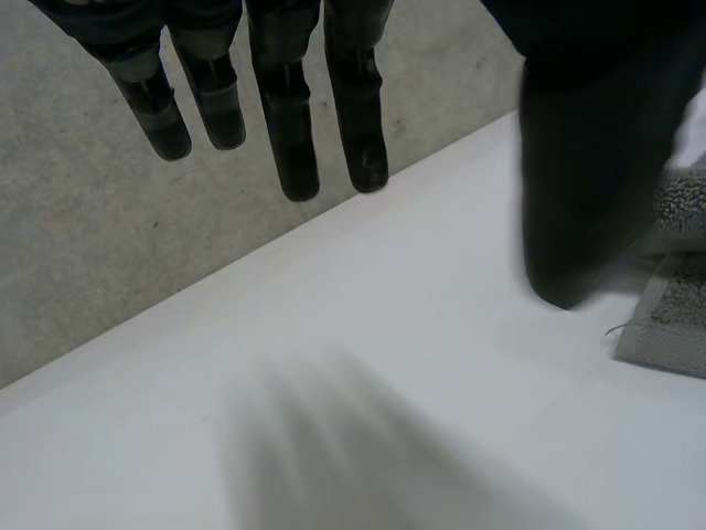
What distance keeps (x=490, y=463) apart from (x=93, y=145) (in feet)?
1.92

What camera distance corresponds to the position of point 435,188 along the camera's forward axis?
2.085ft

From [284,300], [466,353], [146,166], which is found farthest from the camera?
[146,166]

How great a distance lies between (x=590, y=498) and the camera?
0.20m

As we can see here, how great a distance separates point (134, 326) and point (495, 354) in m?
0.46

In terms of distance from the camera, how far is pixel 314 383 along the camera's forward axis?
1.115 ft

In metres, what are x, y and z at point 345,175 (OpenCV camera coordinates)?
(-0.014, -0.154, 0.715)

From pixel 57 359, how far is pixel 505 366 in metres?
0.56

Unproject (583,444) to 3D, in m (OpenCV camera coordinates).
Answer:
(0.117, 0.090, 0.219)

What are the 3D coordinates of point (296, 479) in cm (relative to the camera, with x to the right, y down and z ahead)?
(-3.5, 12.6, 25.8)

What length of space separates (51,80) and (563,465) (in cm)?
65.5

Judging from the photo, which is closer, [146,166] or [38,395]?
[38,395]

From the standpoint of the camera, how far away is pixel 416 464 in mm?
243

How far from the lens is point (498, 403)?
0.26 metres

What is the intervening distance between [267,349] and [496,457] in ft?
0.77

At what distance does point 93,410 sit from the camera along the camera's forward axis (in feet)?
1.32

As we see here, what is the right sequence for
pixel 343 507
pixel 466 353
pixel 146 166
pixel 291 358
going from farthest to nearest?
pixel 146 166
pixel 291 358
pixel 466 353
pixel 343 507

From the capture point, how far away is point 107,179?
0.57m

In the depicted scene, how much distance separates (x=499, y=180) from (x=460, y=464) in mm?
439

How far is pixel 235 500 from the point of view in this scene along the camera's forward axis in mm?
260

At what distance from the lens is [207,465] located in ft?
0.97

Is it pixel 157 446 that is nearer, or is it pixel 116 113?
pixel 157 446

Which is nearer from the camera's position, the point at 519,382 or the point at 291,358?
the point at 519,382
